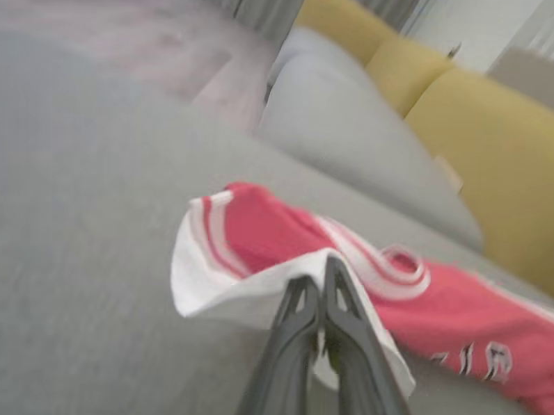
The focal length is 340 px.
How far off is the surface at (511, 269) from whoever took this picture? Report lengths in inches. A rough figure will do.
29

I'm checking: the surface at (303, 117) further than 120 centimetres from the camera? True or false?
false

